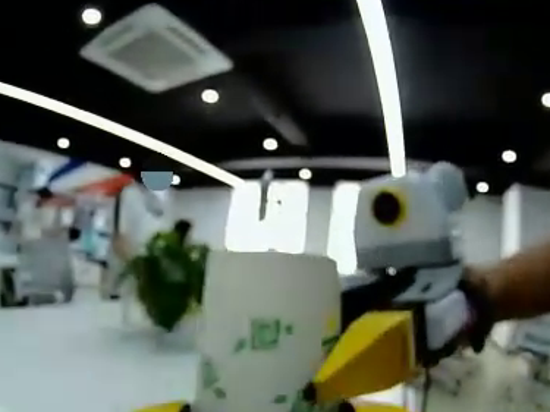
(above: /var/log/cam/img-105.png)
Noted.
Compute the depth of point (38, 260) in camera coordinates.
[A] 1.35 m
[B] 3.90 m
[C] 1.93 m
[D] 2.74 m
C
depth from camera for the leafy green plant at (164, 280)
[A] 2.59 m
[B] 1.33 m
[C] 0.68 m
C
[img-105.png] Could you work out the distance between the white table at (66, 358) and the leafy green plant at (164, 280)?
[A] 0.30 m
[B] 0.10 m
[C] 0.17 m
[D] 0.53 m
A
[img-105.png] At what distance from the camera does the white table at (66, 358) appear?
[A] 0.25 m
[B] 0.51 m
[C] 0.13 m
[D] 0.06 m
B
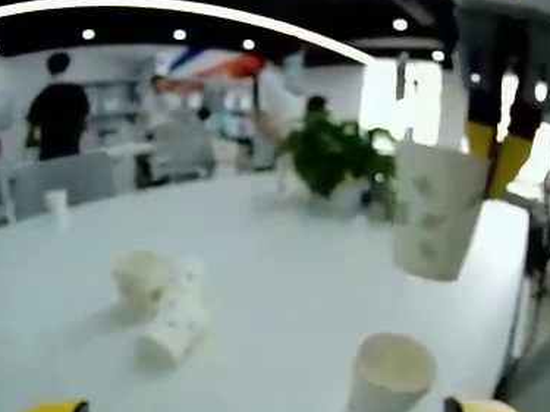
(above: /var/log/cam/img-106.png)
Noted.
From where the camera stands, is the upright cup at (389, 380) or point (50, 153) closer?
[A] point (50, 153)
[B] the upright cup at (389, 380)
B
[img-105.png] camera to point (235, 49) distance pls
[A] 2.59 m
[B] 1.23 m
A
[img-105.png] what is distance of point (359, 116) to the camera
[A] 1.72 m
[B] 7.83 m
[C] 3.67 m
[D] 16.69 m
C
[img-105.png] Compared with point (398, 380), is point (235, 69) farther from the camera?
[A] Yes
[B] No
A
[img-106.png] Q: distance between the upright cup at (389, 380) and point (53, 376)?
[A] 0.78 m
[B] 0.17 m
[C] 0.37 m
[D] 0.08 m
C
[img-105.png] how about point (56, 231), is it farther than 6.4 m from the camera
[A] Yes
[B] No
B
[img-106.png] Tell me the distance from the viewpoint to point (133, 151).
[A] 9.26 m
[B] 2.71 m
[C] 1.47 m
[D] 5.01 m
B
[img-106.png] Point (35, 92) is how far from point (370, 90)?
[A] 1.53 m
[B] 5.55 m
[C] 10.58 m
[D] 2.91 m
B
